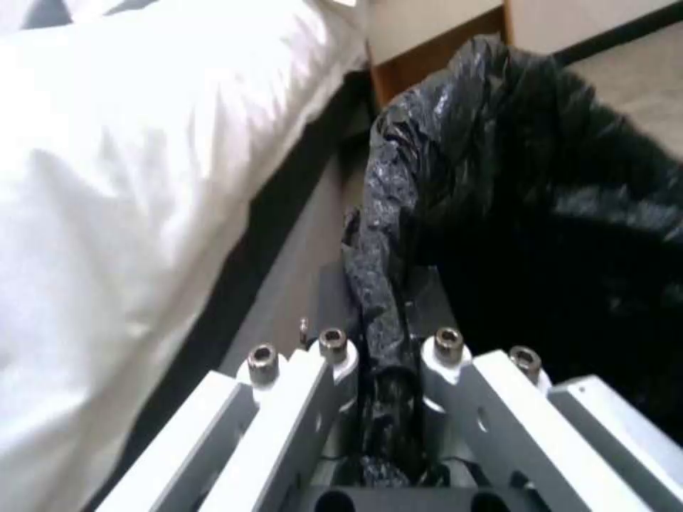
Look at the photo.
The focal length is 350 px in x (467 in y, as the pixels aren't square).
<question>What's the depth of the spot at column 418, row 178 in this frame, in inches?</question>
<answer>5.2 inches</answer>
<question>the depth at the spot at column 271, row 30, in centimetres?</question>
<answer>63.8 centimetres</answer>
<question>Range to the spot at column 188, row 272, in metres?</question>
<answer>0.402 metres</answer>
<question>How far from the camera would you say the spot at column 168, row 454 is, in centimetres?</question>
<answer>6.9 centimetres</answer>
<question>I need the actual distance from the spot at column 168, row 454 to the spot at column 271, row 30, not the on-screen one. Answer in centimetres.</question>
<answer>67.2 centimetres</answer>
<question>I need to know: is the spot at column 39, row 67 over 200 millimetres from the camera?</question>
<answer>Yes</answer>
